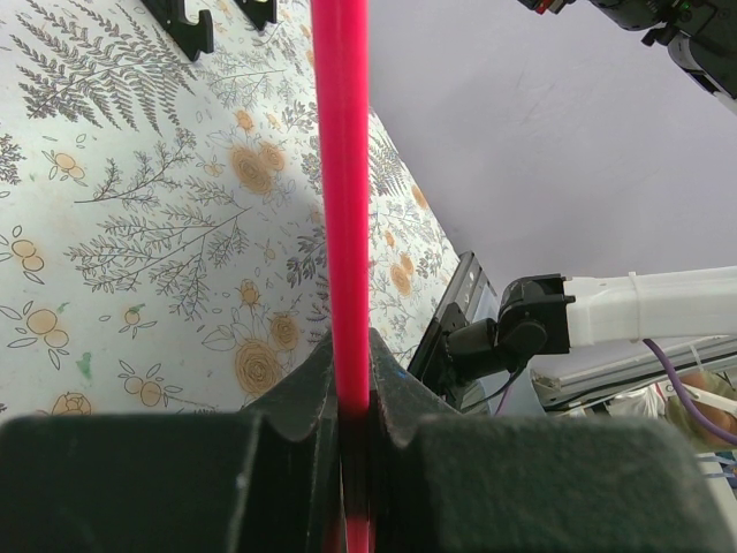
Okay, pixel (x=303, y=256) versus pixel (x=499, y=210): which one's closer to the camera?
Pixel (x=303, y=256)
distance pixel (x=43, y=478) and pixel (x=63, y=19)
353 mm
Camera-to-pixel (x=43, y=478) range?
31 mm
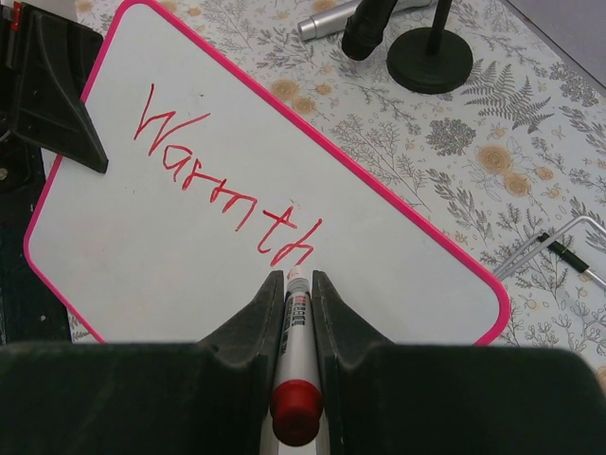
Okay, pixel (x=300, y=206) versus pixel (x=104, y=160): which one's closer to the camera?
Pixel (x=300, y=206)
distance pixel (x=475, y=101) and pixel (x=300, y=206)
365 mm
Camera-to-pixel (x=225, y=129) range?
260 mm
